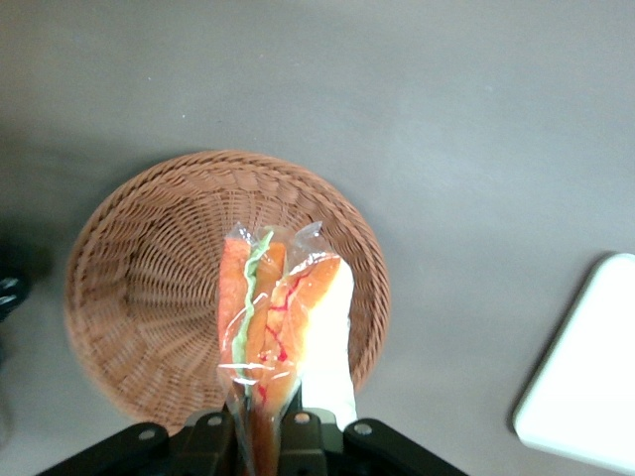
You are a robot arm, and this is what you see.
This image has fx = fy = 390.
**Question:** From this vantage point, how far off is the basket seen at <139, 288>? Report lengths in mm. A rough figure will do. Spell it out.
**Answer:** three hundred seventy-eight millimetres

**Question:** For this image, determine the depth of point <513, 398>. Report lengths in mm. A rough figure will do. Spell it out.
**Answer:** four hundred eighty-four millimetres

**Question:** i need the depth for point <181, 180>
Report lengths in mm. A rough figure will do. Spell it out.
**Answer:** three hundred thirty millimetres

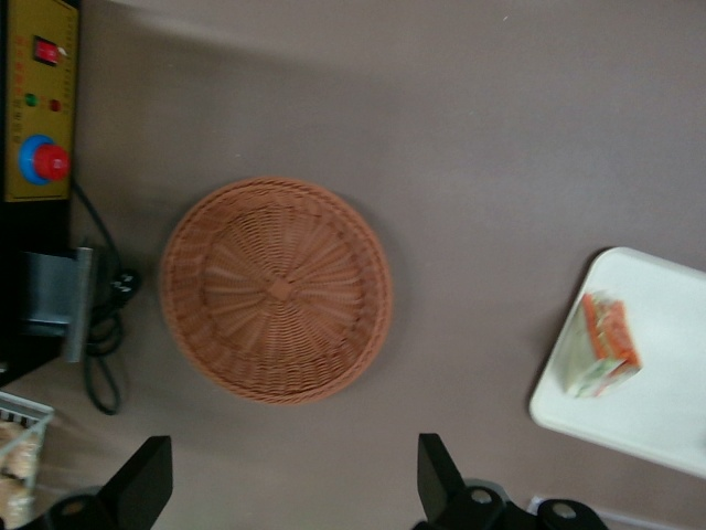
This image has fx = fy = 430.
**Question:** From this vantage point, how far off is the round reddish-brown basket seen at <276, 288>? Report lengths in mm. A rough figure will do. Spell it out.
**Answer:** five hundred seventy millimetres

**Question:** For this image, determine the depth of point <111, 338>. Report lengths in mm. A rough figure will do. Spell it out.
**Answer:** six hundred ten millimetres

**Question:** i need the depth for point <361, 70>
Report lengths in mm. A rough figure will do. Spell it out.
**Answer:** five hundred twenty-seven millimetres

